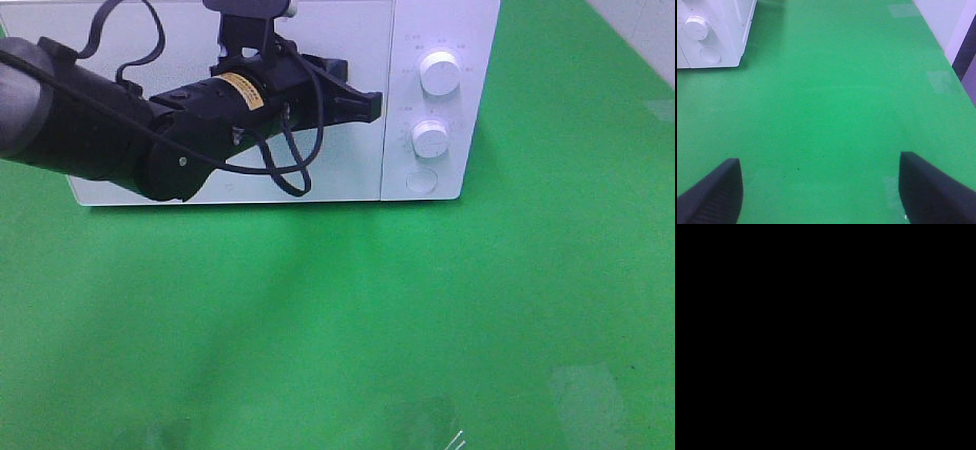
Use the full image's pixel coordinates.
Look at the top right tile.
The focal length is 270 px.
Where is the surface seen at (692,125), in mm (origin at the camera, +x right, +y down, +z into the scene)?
(-219, 23, 445)

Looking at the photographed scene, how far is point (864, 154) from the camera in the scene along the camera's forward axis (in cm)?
41.4

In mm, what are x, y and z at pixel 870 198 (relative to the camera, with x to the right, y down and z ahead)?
(58, 115, 372)

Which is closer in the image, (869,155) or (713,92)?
(869,155)

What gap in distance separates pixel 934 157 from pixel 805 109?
8.40 inches

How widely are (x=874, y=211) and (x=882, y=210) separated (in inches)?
0.43

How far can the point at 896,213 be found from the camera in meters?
0.36

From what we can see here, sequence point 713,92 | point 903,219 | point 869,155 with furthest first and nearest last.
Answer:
point 713,92 → point 869,155 → point 903,219

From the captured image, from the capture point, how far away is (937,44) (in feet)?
1.93

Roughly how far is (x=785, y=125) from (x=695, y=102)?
0.17 m

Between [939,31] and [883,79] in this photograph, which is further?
[939,31]

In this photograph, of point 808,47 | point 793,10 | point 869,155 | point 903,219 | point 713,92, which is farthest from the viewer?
point 793,10

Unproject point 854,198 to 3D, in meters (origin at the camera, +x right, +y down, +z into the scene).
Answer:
(0.037, 0.115, 0.371)

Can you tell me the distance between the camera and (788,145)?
0.42 meters

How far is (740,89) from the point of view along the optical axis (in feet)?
1.63

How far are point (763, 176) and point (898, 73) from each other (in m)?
0.31

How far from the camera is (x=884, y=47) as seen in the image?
1.909ft

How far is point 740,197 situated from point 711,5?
1.292ft

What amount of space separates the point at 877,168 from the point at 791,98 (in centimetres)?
19.2

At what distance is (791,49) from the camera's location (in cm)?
57.4

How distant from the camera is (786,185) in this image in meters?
0.38

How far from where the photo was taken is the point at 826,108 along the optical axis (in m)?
0.47

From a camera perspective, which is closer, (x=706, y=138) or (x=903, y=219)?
(x=903, y=219)
